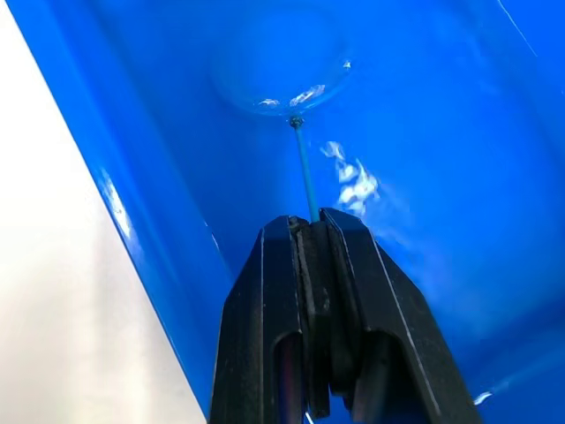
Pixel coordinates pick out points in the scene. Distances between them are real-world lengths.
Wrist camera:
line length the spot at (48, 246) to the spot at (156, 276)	3.3 inches.
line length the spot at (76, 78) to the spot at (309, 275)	3.7 inches.
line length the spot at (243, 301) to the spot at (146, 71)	5.1 inches.
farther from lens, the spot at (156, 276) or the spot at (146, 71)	The spot at (146, 71).
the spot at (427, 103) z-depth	6.0 inches.
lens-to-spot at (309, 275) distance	2.6 inches.
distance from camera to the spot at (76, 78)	4.1 inches.
